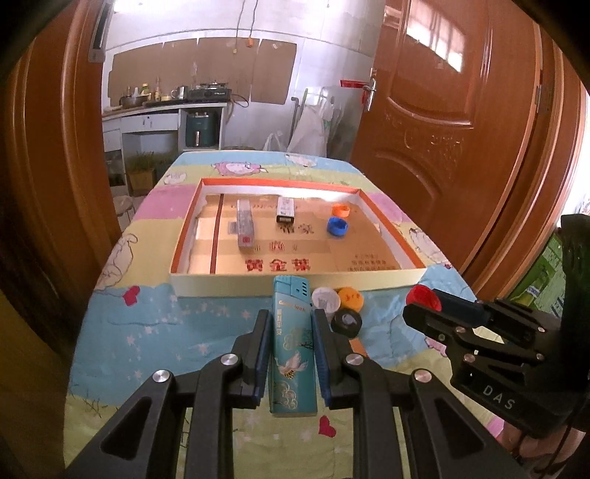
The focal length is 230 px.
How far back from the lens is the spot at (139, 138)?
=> about 1405 millimetres
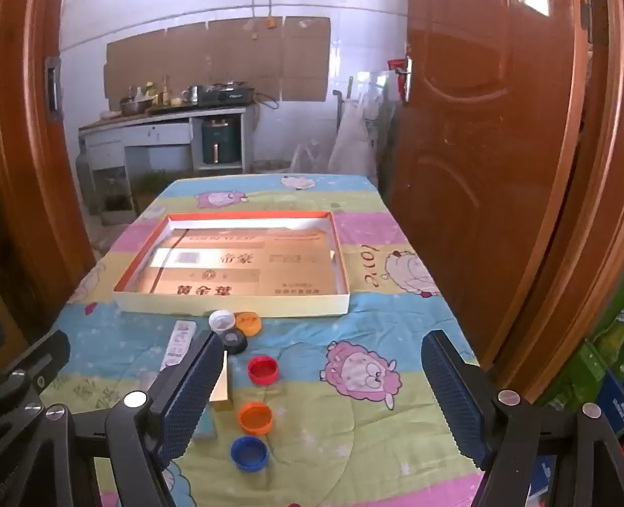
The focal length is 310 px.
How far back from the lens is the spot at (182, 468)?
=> about 197 millimetres
